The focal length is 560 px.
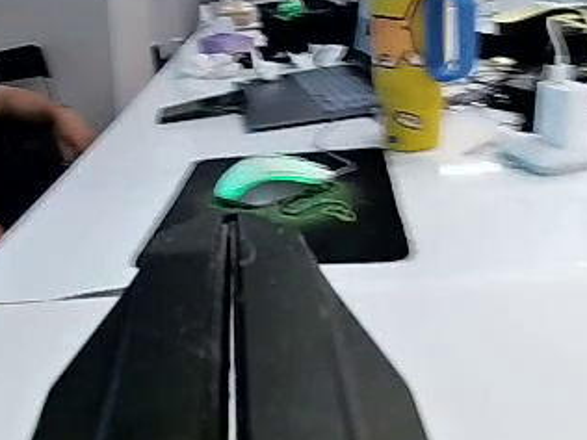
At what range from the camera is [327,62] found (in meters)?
1.18

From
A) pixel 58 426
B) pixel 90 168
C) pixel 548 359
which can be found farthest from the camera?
pixel 90 168

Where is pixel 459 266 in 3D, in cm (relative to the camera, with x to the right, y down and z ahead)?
(12.4, 3.5, 45.0)

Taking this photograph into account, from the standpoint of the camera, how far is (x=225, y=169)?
68.2cm

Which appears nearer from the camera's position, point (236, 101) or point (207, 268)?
point (207, 268)

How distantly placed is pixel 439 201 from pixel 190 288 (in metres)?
0.51

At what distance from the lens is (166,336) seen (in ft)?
0.21

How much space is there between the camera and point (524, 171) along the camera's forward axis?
0.60 metres

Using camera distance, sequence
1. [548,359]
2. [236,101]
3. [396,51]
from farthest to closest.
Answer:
[236,101] → [396,51] → [548,359]

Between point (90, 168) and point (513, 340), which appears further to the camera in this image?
point (90, 168)

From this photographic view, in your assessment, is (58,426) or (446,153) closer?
(58,426)

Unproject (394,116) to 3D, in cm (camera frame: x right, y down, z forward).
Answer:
(11.7, -12.2, 67.2)

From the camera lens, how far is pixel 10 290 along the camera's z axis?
0.47 m

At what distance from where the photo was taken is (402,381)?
0.06 m

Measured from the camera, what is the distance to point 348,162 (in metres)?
0.66

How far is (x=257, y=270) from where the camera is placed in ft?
0.25

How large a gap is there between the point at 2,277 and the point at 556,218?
0.49 meters

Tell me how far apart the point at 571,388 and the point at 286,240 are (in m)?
0.30

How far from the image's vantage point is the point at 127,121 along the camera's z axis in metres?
0.94

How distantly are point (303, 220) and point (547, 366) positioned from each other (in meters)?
0.25

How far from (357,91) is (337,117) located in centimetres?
12.6

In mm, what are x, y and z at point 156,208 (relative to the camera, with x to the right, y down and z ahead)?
(-149, -12, 597)

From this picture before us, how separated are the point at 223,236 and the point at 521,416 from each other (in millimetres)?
276
